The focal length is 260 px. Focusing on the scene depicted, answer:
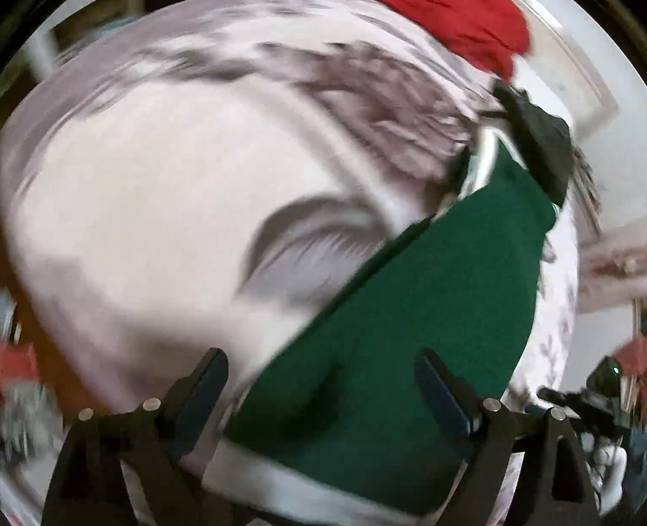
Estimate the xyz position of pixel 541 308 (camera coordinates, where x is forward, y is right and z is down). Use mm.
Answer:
(361, 416, 79)

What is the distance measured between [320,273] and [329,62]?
0.348 m

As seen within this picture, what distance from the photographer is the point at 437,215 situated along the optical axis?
0.316 m

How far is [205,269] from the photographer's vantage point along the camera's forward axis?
0.215 metres

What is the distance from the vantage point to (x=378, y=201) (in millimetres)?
292

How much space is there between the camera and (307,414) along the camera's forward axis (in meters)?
0.187

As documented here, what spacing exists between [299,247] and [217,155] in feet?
0.429

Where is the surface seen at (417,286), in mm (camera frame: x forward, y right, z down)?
(237, 90, 22)

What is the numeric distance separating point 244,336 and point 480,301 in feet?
0.805

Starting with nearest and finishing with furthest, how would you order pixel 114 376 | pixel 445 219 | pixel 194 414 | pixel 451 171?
pixel 194 414
pixel 114 376
pixel 445 219
pixel 451 171

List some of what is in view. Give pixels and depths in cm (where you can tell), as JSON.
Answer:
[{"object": "red cloth", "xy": [458, 21]}, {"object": "dark green garment", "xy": [424, 328], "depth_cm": 22.2}, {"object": "pale patterned bedsheet", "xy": [147, 200], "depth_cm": 21.0}]

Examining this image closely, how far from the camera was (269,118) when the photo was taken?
0.873 ft

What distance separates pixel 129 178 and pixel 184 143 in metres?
0.071

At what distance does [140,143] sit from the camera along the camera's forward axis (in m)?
0.218

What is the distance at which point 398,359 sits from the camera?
20.8cm

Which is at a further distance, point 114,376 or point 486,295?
point 486,295

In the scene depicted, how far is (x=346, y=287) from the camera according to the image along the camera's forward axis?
0.833 feet

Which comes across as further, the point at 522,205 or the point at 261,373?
the point at 522,205
